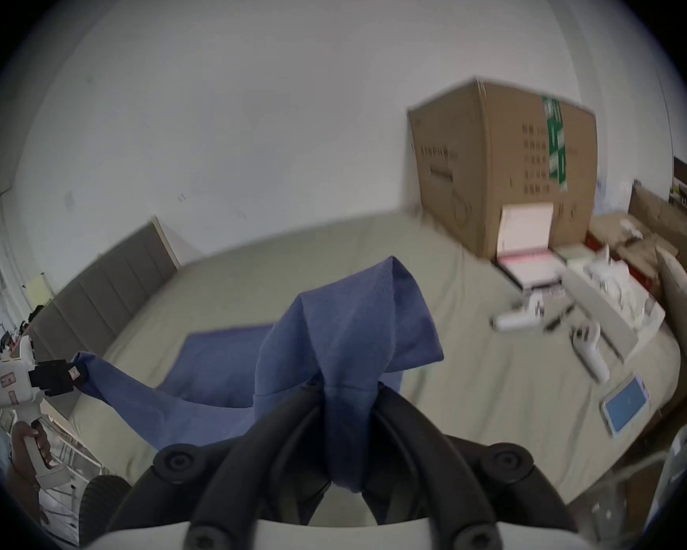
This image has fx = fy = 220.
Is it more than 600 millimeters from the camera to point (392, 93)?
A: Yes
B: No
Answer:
A
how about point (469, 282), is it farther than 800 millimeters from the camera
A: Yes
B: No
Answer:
B
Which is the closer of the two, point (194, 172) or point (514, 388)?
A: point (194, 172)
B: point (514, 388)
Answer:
B
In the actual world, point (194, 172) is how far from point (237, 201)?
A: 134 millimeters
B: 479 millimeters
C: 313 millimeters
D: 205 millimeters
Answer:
C
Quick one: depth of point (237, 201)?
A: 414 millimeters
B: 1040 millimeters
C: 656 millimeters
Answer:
B
